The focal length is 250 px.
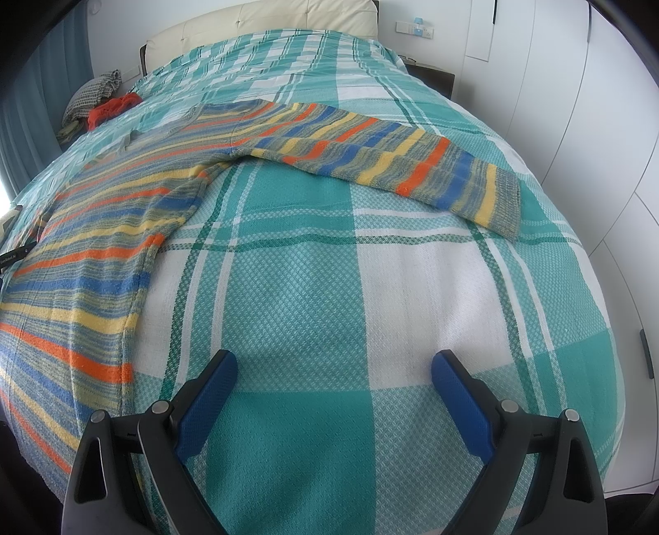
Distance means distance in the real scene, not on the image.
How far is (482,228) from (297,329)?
0.139m

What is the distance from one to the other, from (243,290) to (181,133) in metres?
0.293

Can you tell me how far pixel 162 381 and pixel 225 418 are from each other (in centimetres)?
4.0

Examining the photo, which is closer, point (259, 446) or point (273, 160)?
point (259, 446)

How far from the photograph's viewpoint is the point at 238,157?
20.9 centimetres

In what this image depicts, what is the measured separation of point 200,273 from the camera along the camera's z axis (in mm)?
134

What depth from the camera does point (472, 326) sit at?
0.377 feet

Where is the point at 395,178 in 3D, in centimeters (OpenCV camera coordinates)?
(4.7, -7.8, 17.3)

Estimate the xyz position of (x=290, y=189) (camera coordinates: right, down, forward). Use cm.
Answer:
(-3.1, -6.8, 17.5)

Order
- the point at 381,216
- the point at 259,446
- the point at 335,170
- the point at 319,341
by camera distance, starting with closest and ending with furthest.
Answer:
the point at 259,446
the point at 319,341
the point at 381,216
the point at 335,170

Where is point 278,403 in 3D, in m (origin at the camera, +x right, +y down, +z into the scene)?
(-0.023, 0.052, 0.098)

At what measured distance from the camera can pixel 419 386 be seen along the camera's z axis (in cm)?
10.1

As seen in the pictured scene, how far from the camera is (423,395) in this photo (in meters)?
0.098

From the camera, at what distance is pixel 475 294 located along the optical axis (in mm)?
125

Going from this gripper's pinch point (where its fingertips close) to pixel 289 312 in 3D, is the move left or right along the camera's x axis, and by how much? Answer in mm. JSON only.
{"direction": "left", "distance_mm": 22}

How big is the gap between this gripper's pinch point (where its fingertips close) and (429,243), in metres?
0.085

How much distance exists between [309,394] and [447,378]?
0.189 ft

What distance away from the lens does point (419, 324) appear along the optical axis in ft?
0.384

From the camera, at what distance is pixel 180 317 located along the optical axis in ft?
0.386

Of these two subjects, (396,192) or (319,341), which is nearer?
(319,341)

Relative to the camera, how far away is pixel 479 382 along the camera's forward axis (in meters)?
0.077

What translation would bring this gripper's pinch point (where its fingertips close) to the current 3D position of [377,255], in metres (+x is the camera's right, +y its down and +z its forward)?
(0.025, -0.052, 0.010)

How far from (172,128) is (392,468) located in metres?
0.461

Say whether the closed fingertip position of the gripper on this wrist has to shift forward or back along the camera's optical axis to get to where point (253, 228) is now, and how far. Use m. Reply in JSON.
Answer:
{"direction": "forward", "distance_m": 0.024}

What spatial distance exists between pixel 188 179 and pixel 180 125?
0.199 m

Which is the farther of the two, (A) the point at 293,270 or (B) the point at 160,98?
(B) the point at 160,98

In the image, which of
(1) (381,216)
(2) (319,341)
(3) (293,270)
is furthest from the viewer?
(1) (381,216)
